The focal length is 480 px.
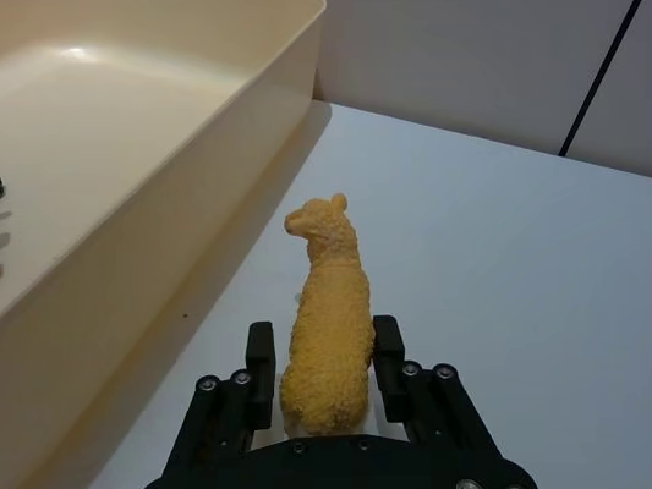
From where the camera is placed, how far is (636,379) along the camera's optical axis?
0.214 metres

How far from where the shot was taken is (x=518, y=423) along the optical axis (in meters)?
0.195

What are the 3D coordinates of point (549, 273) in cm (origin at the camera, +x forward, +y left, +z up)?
(26.1, -12.0, -1.5)

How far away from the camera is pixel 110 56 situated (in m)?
0.377

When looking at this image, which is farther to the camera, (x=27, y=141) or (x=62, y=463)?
(x=27, y=141)

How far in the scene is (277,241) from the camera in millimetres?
254

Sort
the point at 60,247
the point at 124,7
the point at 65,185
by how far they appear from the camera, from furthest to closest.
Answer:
the point at 124,7 > the point at 65,185 > the point at 60,247

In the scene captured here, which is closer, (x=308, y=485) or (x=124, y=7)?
(x=308, y=485)

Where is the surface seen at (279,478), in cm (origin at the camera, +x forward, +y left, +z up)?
(10.6, 1.0, -5.2)

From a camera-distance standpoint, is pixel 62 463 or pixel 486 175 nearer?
pixel 62 463

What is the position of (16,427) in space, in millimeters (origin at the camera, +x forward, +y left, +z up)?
(137, 90, -53)

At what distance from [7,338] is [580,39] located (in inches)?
12.86

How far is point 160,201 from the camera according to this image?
0.549 ft

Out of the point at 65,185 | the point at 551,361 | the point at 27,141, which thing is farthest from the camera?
the point at 27,141

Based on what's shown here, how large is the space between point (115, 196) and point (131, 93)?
11.7 centimetres

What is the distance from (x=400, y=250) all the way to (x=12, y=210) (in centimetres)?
21.3

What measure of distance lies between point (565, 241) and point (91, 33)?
37.9cm

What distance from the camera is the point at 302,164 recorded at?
0.308 m

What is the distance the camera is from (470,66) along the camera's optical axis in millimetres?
324

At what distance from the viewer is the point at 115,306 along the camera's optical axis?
0.166 meters

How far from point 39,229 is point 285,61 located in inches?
6.19

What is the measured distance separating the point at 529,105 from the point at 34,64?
0.366 m

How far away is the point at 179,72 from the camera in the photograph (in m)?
0.370
